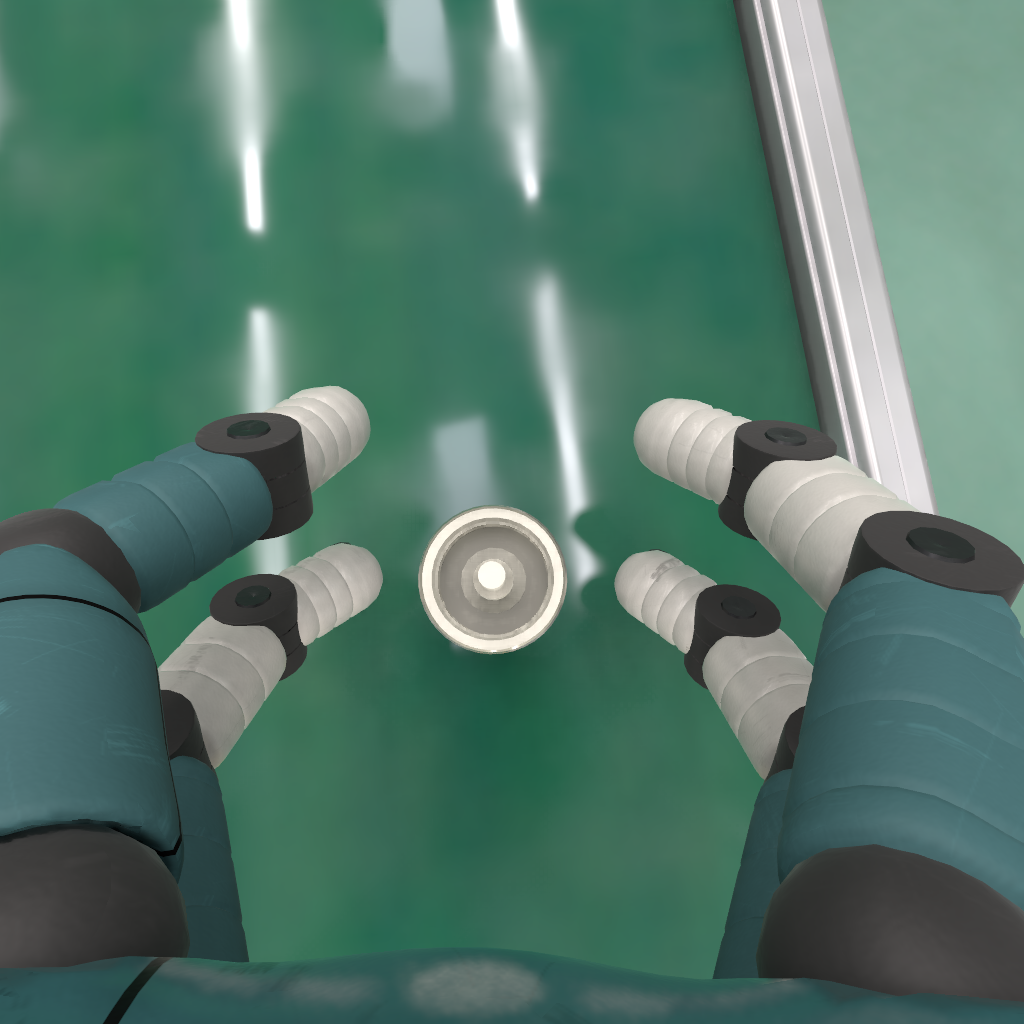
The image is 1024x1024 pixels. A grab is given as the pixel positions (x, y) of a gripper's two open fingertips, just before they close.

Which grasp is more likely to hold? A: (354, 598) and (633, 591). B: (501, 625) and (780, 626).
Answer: A

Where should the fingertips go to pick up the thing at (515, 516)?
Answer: [[397, 623], [590, 545]]

